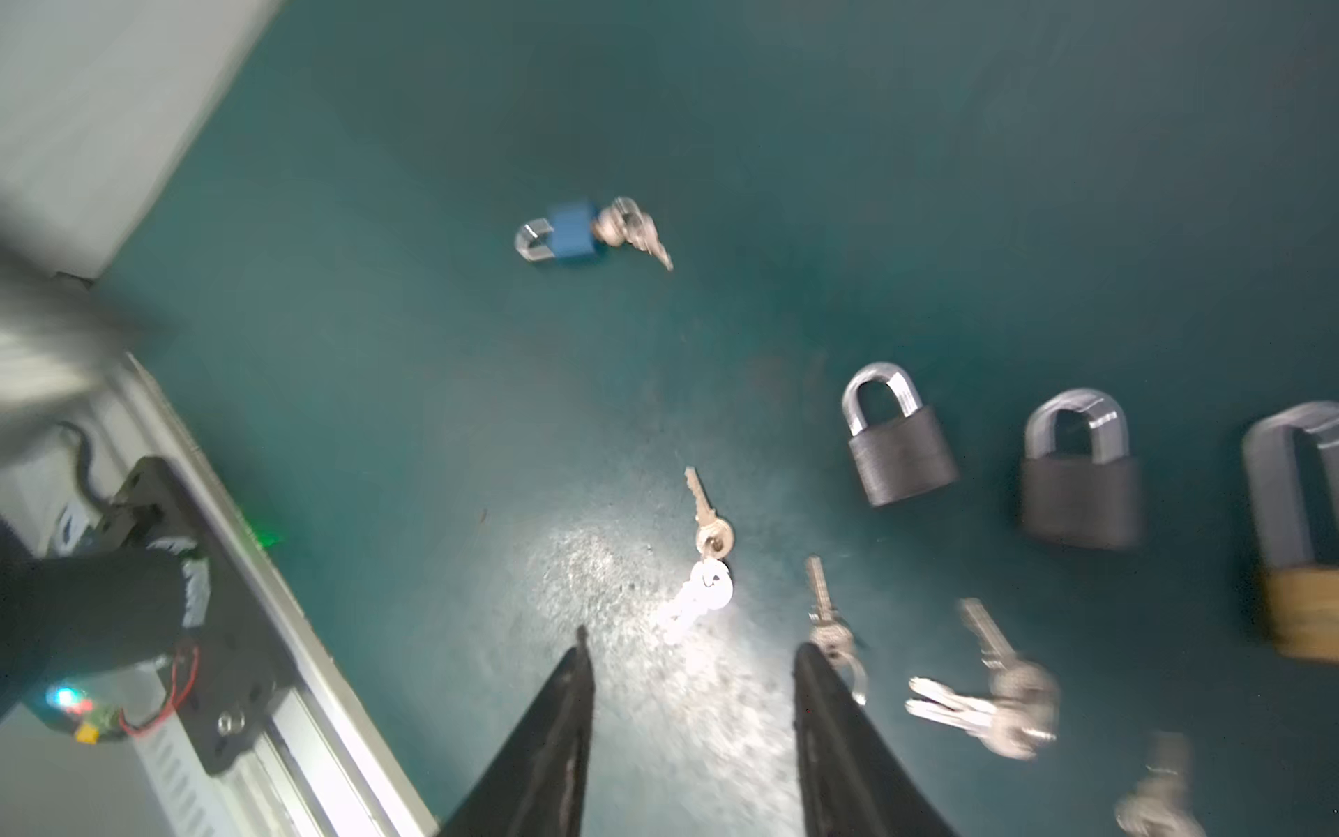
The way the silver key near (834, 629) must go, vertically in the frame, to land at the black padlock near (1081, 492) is up.
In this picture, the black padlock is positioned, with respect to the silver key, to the right.
